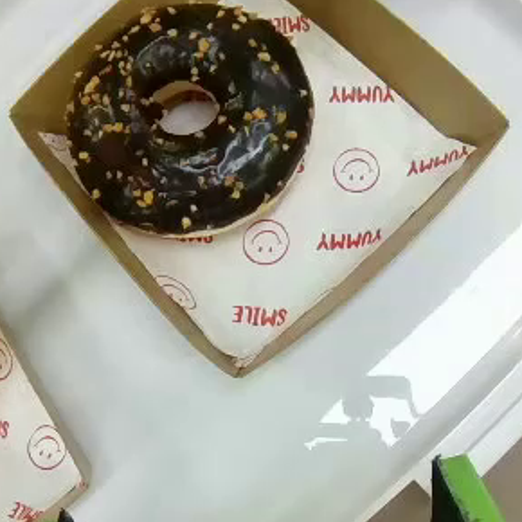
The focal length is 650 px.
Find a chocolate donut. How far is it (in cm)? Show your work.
Position in the image: (162, 182)
Opposite edges: (67, 119), (310, 119)
Size in pixels = 310 - 67 = 243 px
True size: about 9.1 cm
Distance from the camera = focal length * true size / size in pixels = 650 * 9.1 / 243 = 24.3 cm
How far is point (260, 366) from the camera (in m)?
0.242
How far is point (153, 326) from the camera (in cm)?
25.2
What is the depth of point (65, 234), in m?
0.266
